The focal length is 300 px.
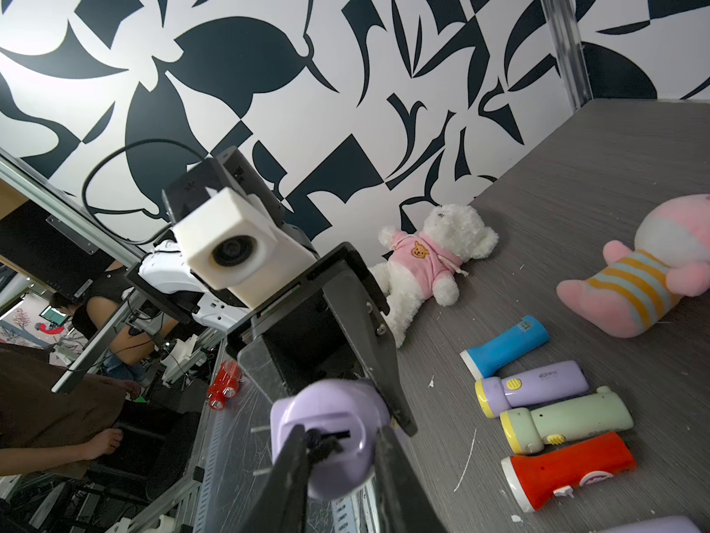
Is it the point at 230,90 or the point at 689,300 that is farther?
the point at 230,90

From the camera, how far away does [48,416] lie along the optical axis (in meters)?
1.155

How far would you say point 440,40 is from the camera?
0.611 metres

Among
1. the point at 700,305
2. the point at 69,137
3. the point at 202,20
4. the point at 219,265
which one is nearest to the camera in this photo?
the point at 219,265

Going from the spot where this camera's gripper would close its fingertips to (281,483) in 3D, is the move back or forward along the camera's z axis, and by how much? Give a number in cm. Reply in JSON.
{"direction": "back", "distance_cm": 2.7}

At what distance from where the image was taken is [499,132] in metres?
0.719

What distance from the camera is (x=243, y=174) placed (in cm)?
21.2

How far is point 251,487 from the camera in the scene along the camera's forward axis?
1.914 feet

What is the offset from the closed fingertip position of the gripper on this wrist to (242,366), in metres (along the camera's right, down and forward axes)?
(-0.062, 0.001, 0.072)

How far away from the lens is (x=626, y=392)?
340 mm

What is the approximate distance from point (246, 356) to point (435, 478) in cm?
36.8

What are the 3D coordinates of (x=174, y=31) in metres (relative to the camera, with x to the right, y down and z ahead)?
(-0.323, -0.390, 0.525)

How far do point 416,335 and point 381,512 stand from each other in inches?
20.09

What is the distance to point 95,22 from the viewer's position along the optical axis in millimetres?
503

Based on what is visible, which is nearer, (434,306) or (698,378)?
(698,378)

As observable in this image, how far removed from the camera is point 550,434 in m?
0.327

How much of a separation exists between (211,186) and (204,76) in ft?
1.896

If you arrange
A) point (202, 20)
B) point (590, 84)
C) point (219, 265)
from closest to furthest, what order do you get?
point (219, 265), point (202, 20), point (590, 84)

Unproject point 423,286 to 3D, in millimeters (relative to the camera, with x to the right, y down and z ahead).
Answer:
(129, 36, 574)

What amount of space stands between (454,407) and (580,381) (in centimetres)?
16.9

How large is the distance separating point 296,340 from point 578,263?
18.83 inches

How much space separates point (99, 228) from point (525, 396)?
85.7cm

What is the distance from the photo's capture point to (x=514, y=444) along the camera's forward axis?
34.2 cm

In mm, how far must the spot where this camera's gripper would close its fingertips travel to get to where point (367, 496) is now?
443

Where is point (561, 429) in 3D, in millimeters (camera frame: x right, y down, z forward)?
(221, 163, 323)

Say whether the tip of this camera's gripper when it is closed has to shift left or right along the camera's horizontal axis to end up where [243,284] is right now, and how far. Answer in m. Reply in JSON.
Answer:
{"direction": "left", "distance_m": 0.060}

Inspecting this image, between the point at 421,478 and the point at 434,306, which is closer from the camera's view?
the point at 421,478
